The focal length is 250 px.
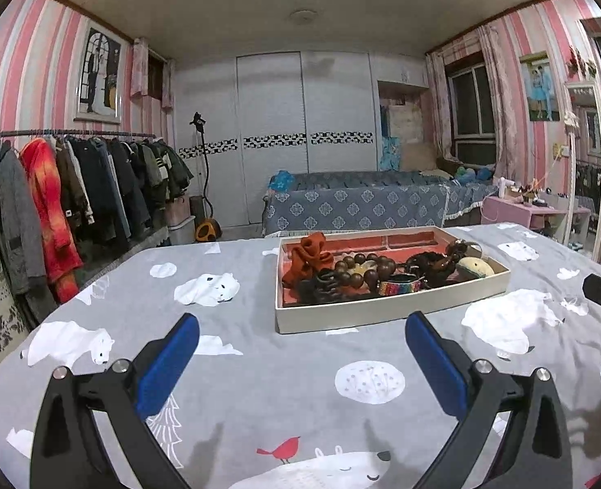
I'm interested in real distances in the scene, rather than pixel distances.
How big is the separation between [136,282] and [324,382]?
1.230 ft

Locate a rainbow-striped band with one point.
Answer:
[399,288]

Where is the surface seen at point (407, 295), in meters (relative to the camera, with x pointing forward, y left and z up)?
(0.259, -0.119, -0.058)

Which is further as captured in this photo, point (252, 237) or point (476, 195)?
point (252, 237)

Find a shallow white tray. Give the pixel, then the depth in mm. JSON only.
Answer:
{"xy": [382, 314], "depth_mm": 265}

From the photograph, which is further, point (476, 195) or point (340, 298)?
point (476, 195)

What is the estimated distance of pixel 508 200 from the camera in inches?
53.87

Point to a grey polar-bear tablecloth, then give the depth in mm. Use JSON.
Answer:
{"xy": [300, 381], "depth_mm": 199}

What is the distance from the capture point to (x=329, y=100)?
3102 millimetres

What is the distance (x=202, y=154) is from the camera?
3.208m

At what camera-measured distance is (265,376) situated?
0.205 m

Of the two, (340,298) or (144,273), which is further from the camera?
(144,273)

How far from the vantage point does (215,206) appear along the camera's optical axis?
11.408ft

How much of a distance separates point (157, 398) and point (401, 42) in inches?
163.46

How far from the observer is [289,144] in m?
3.305

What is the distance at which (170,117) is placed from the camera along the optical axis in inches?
117.18

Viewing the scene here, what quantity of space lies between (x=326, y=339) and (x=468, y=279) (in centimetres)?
21.2

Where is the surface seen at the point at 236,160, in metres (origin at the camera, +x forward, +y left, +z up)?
(3.323, 0.897, 1.178)

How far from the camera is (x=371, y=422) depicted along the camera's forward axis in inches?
5.85

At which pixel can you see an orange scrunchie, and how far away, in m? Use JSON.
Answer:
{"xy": [309, 258], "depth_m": 0.328}

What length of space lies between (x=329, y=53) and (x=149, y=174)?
2.950 m
